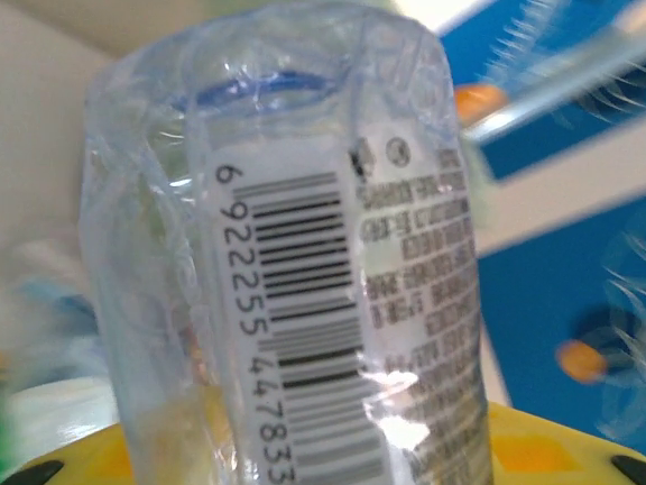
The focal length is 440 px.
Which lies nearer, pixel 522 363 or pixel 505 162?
pixel 522 363

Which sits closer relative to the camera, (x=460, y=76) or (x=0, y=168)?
(x=0, y=168)

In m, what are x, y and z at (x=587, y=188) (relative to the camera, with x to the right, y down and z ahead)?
(0.450, -0.093, 0.742)

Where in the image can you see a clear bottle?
(305, 317)

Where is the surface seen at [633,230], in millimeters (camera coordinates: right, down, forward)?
(497, -19, 694)

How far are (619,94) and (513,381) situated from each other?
51.8 centimetres

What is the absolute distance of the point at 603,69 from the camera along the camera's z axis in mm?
737

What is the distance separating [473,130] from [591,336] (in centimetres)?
42.1

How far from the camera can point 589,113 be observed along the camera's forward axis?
75.5cm

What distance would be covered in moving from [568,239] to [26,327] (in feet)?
2.52

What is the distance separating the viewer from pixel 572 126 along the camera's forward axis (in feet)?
2.52

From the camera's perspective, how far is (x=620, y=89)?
0.73m

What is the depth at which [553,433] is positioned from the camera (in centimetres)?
6.9

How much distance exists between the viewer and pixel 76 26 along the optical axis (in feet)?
1.61

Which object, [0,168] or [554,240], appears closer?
[0,168]

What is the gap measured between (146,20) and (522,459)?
0.57m

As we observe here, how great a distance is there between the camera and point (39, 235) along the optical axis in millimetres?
323

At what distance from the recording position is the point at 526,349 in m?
0.75
